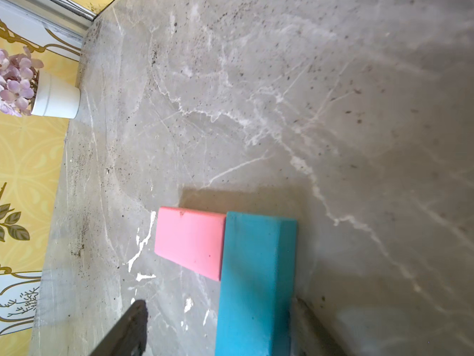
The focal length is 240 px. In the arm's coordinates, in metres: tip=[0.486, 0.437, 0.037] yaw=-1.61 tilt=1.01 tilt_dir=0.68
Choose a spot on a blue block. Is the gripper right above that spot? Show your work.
Blue block: at (259, 244)
Spot straight below the gripper: (227, 310)
Offset right in the image ≈ 0.017 m
Offset up in the image ≈ 0.026 m
Image right, in the arm's axes = (cos(yaw), sin(yaw)) = (cos(-1.61), sin(-1.61)) = (-0.039, -0.999)
Image up, in the arm's axes = (-sin(yaw), cos(yaw)) = (0.999, -0.039)
Move = offset right * image right + offset up * image up = 0.017 * (-0.039, -0.999) + 0.026 * (0.999, -0.039) = (0.025, -0.018) m
Target = tip + move = (0.486, 0.437) + (0.025, -0.018) = (0.511, 0.419) m
Length of the move = sqrt(0.025^2 + (-0.018)^2) = 0.031 m
Lined up (within 0.02 m)? 0.031 >= 0.02, so no
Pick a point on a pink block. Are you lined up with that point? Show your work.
Pink block: at (188, 241)
Spot straight below the gripper: (227, 310)
Offset right in the image ≈ -0.029 m
Offset up in the image ≈ 0.026 m
Image right, in the arm's axes = (cos(yaw), sin(yaw)) = (cos(-1.61), sin(-1.61)) = (-0.039, -0.999)
Image up, in the arm's axes = (-sin(yaw), cos(yaw)) = (0.999, -0.039)
Move = offset right * image right + offset up * image up = -0.029 * (-0.039, -0.999) + 0.026 * (0.999, -0.039) = (0.027, 0.028) m
Target = tip + move = (0.486, 0.437) + (0.027, 0.028) = (0.513, 0.465) m
Length of the move = sqrt(0.027^2 + 0.028^2) = 0.039 m
Lined up (within 0.02 m)? 0.039 >= 0.02, so no
